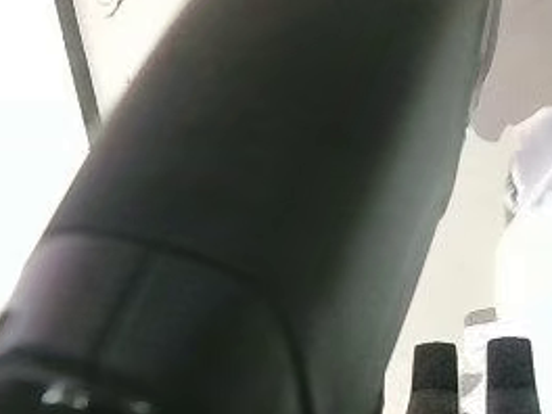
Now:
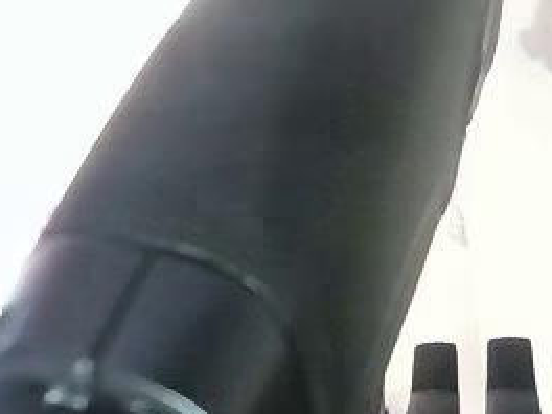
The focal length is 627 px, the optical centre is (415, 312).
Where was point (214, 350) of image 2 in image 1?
on the gripper
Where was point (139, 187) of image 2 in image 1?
on the gripper
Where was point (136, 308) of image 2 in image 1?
on the gripper
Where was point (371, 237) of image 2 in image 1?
on the gripper
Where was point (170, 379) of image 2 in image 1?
on the gripper
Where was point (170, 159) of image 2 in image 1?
on the gripper
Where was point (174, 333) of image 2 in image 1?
on the gripper
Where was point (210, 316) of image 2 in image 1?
on the gripper
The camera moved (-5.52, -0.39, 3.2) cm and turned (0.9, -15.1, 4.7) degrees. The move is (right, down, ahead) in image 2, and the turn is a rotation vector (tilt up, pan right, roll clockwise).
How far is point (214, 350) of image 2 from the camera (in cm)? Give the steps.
Same point in image 1: it moves with the camera, so can't triangulate
Depth by eye ~ 4.7 cm
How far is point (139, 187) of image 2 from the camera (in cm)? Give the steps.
Same point in image 1: it moves with the camera, so can't triangulate
Depth by eye ~ 5.0 cm
